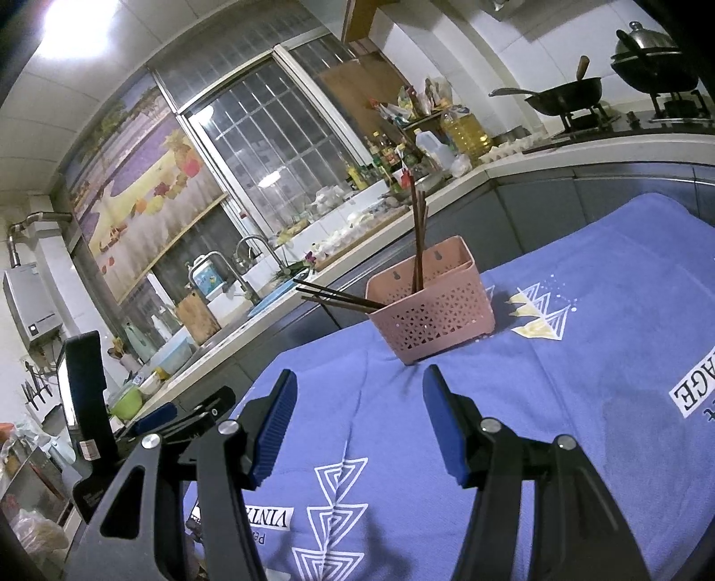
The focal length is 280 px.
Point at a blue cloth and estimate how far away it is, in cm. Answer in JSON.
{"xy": [592, 368], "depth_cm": 20.4}
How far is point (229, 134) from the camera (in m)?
1.314
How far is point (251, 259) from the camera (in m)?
1.380
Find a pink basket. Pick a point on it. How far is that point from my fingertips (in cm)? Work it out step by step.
Where the fingertips would meet: pixel (362, 382), depth ≈ 12.9 cm
Pink basket: pixel (450, 311), depth ≈ 35.4 cm
Ahead = object depth - fingertip depth = 35.4 - 12.9 = 22.5 cm
Right of the fingertips ≈ 12.0 cm
Down from the fingertips ≈ -2.9 cm
Distance = √(ahead² + right² + down²) = √(22.5² + 12.0² + (-2.9)²) = 25.7 cm
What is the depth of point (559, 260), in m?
0.378
